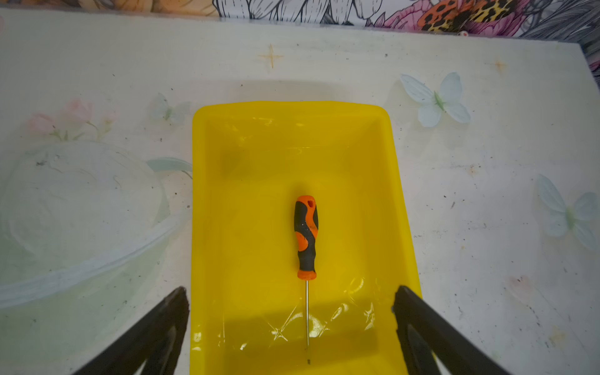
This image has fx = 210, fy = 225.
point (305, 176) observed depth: 25 centimeters.
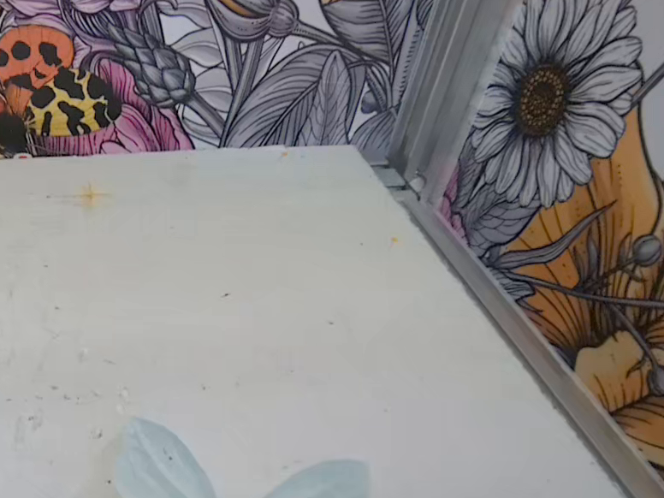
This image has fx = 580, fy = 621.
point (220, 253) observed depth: 34 centimeters.
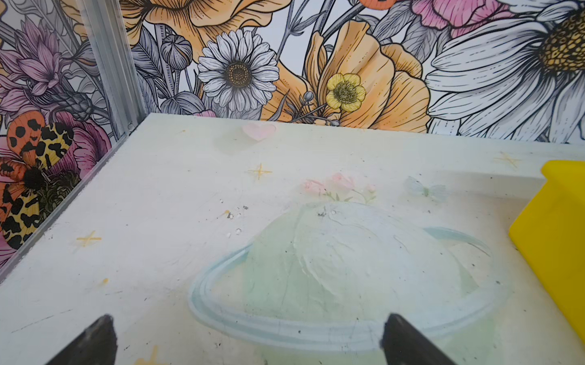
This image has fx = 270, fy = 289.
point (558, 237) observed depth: 25 centimeters.
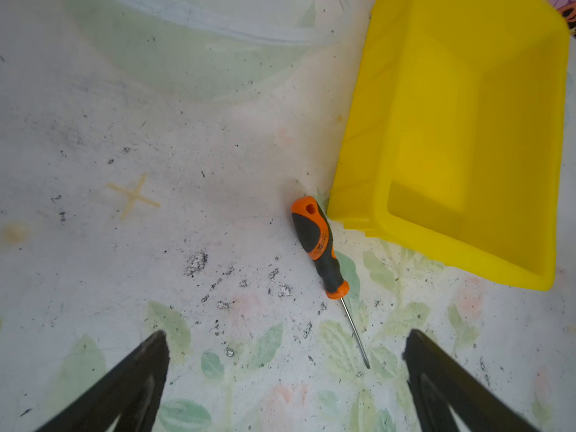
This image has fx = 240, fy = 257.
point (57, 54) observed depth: 15 centimeters.
